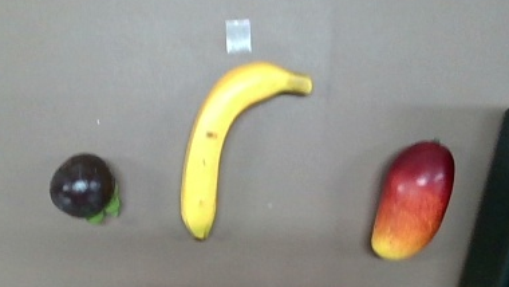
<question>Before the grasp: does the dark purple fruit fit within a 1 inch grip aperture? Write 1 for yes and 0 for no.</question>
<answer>0</answer>
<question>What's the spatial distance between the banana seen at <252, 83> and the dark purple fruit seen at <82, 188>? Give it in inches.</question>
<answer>approx. 7.3 inches</answer>
